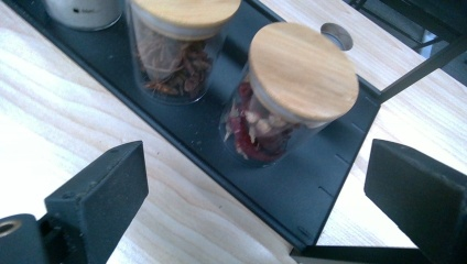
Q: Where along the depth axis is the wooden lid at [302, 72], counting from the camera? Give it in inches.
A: 5.2
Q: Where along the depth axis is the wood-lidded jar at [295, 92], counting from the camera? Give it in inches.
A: 4.9
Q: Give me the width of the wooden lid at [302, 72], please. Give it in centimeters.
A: 6.4
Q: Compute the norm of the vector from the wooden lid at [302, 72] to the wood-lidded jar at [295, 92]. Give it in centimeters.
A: 1.6
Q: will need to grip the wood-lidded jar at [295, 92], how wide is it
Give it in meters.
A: 0.054
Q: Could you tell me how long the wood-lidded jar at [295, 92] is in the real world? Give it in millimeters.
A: 97
